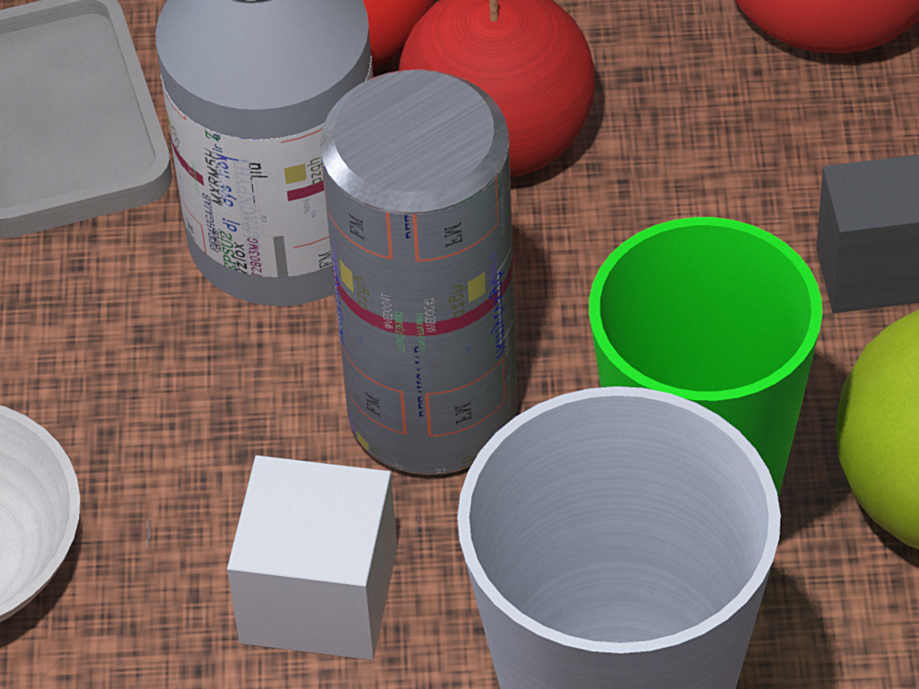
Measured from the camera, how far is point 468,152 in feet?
3.03

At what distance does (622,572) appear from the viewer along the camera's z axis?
37.52 inches

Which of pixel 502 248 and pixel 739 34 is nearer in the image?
pixel 502 248

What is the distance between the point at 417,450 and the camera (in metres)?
1.01

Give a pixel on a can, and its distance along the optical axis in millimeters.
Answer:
(422, 266), 935 millimeters

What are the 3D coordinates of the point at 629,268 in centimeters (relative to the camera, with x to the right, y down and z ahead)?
(4.8, -2.2, 94.5)

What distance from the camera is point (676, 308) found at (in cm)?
96.8

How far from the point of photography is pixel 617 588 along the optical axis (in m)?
0.96

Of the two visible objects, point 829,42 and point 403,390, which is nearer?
point 403,390

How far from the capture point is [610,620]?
968 millimetres

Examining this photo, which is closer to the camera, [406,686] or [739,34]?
[406,686]

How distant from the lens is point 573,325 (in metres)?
1.05

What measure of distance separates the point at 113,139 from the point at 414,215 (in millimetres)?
216

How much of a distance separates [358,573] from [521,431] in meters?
0.08

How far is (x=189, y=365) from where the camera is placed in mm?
1050

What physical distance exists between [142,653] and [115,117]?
21.0cm

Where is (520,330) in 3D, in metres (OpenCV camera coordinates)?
(0.019, -0.004, 1.054)

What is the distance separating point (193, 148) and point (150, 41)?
129 millimetres
